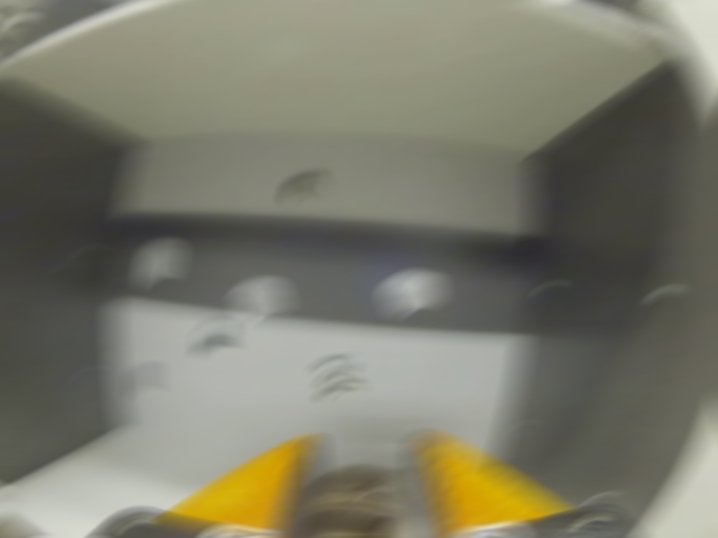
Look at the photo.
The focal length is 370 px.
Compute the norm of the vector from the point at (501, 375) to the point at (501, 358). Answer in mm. 22 mm
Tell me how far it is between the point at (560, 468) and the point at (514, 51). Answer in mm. 355 mm
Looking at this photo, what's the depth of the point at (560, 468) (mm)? 224 mm
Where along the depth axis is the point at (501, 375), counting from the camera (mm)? 371 mm
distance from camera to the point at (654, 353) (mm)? 151 mm
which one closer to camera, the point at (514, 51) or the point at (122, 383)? The point at (514, 51)
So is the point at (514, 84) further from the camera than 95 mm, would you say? Yes
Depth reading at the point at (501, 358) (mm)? 371 mm
